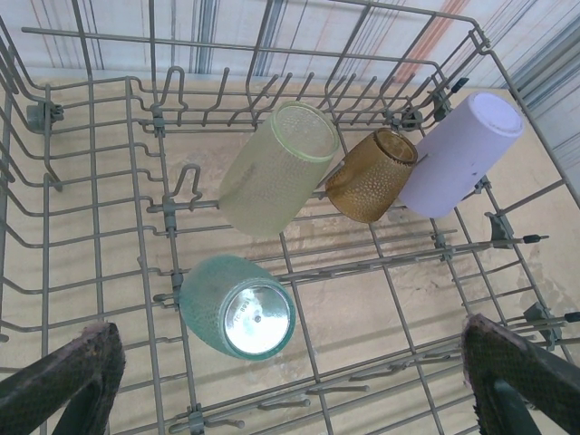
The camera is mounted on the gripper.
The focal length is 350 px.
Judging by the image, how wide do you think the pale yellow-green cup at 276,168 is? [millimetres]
approximately 67 millimetres
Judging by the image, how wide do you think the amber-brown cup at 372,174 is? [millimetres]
approximately 65 millimetres
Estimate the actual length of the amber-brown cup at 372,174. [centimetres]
approximately 9.8 centimetres
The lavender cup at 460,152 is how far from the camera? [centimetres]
approximately 34.5 centimetres
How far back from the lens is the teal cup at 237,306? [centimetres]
approximately 22.7 centimetres
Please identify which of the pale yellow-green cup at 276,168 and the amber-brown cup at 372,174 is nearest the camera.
the pale yellow-green cup
